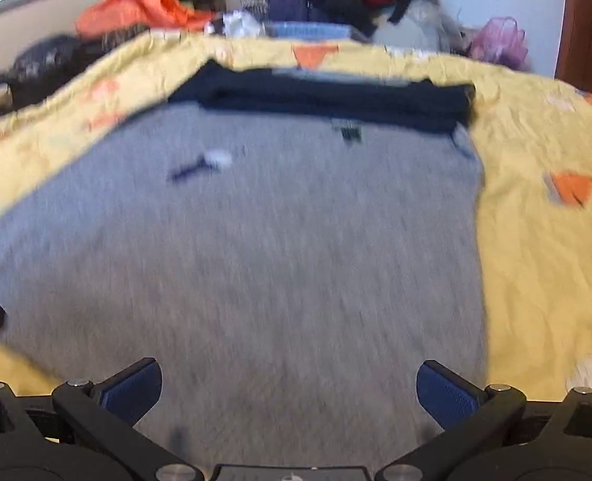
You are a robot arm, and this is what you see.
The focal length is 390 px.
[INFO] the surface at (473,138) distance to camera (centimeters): 37.4
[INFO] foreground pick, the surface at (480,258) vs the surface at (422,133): surface at (480,258)
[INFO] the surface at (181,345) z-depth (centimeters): 19.0
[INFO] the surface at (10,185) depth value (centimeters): 36.6
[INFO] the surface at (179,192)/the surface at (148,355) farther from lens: surface at (179,192)
